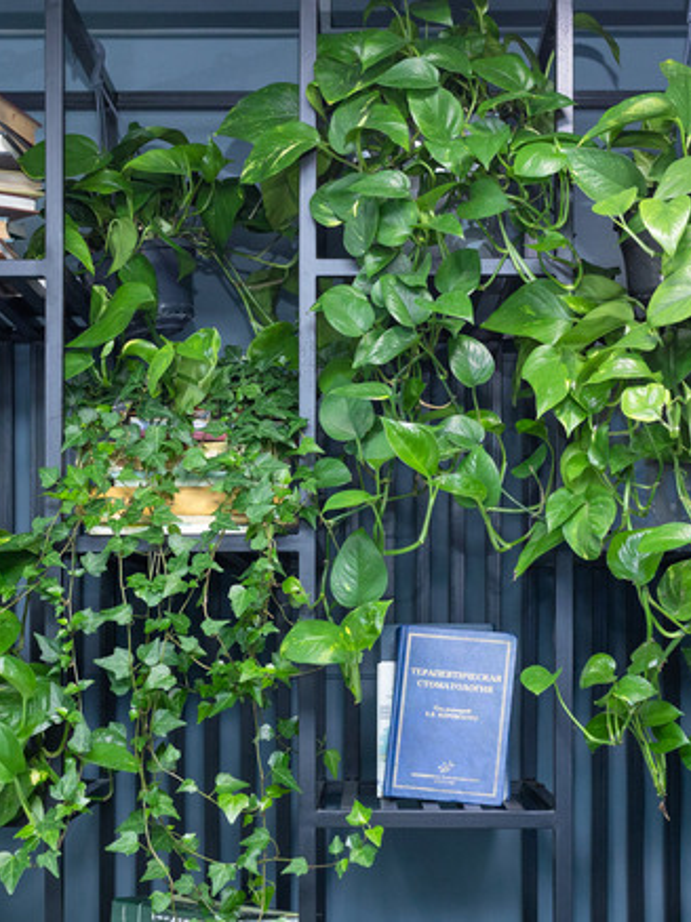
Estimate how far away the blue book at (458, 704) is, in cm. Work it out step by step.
Endpoints: (458, 627), (444, 802)
Physical size ~ 24.6 cm
Apparent size = sqrt((458 - 444)**2 + (802 - 627)**2) = 176 px
Focal length ~ 1230 px
Depth = focal length * physical size / apparent size = 1230 * 24.6 / 176 = 171.9 cm
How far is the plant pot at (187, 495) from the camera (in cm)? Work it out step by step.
Endpoints: (87, 531), (244, 517)
Physical size ~ 22.3 cm
Apparent size = sqrt((244 - 87)**2 + (531 - 517)**2) = 158 px
Depth = focal length * physical size / apparent size = 1230 * 22.3 / 158 = 173.6 cm
